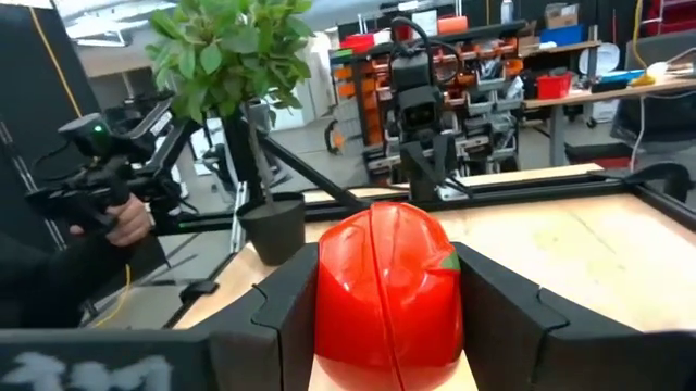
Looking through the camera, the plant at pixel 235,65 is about 0.417 meters away.
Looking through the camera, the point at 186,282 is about 2.135 meters away.
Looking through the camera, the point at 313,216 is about 0.730 meters away.
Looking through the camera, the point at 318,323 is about 0.087 meters away.
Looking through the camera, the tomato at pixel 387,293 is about 0.081 meters away.
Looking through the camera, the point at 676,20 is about 3.450 meters away.
